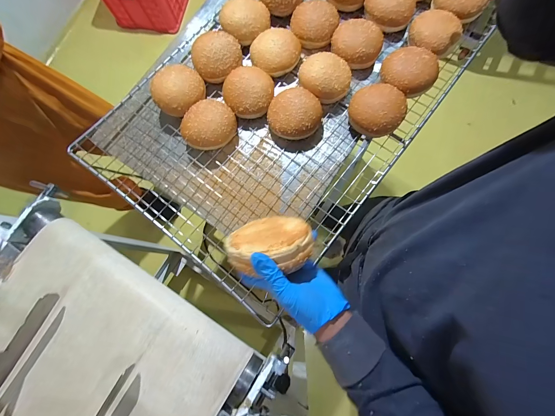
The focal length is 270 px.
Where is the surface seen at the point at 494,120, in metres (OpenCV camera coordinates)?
(1.171, -0.470, 1.467)

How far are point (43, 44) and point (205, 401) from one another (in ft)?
7.927

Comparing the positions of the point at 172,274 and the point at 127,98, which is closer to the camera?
the point at 127,98

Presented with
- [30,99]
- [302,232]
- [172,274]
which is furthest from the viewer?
[172,274]

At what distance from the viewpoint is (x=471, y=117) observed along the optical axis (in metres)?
1.500

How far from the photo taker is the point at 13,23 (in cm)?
163.6

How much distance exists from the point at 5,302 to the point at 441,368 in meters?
0.575

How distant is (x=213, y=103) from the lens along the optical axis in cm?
53.9

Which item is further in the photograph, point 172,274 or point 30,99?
point 172,274

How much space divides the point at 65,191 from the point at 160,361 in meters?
0.738

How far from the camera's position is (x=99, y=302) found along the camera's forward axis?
0.394m

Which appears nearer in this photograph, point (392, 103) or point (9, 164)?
point (392, 103)

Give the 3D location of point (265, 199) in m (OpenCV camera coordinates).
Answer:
(-0.024, -0.017, 0.544)

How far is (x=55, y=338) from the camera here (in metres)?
0.387

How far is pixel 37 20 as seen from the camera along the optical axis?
1.689 meters

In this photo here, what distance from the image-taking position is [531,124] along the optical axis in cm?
144.2

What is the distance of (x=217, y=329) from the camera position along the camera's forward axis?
1.309 feet

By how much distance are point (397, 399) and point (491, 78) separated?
1.826 meters

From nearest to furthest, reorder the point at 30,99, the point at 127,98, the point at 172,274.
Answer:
1. the point at 127,98
2. the point at 30,99
3. the point at 172,274

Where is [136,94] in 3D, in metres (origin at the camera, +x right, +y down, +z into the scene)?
(-0.302, -0.244, 0.584)

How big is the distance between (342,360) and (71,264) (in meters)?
0.406

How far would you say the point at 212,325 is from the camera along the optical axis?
15.78 inches

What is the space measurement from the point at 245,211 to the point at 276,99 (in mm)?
231
